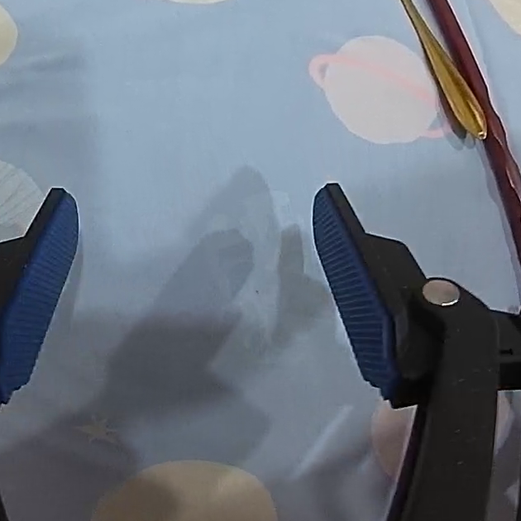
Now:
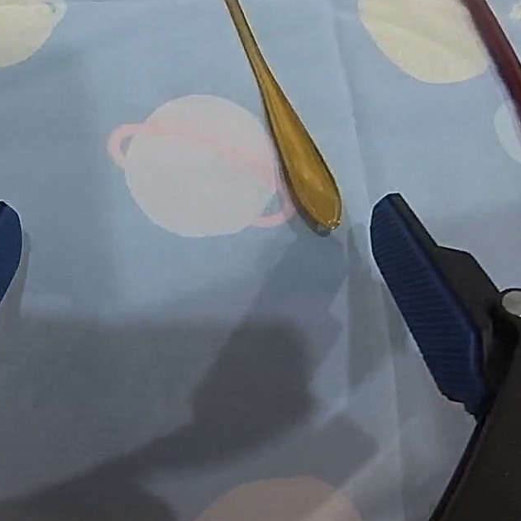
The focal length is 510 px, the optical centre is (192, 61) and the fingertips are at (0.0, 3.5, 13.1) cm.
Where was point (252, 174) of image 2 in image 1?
[419, 99]
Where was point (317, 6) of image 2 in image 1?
out of view
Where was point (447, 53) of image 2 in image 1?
out of view
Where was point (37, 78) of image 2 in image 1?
[237, 14]
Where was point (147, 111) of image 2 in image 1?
[337, 45]
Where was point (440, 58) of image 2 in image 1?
out of view
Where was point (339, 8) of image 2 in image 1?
out of view
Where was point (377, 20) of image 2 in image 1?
out of view
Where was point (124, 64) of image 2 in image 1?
[312, 8]
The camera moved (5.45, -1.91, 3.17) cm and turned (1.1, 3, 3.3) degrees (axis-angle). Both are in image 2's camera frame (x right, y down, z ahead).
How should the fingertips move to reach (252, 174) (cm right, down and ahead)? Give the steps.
Match in image 1: (419, 99)
Lens distortion: too large to triangulate
Depth: about 13.7 cm
Right of the camera = (x - centre x) * depth / focal length = (252 - 192) * 13.7 / 510 = 1.6 cm
Down from the camera = (y - centre y) * depth / focal length = (174 - 61) * 13.7 / 510 = 3.0 cm
Offset = (right, down, depth) - fingertips = (1.6, 3.0, 13.7) - (0.0, 3.5, 13.1) = (1.6, -0.5, 0.6) cm
Is that point where the fingertips would close? maybe
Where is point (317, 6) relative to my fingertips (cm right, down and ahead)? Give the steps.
Match in image 1: out of view, so can't triangulate
Depth: about 16.7 cm
Right of the camera = (x - centre x) * depth / focal length = (317 - 192) * 16.7 / 510 = 4.1 cm
Down from the camera = (y - centre y) * depth / focal length = (6 - 61) * 16.7 / 510 = -1.8 cm
Offset = (right, down, depth) - fingertips = (4.1, -1.8, 16.7) - (0.0, 3.5, 13.1) = (4.1, -5.3, 3.6) cm
Is that point where the fingertips would close? no
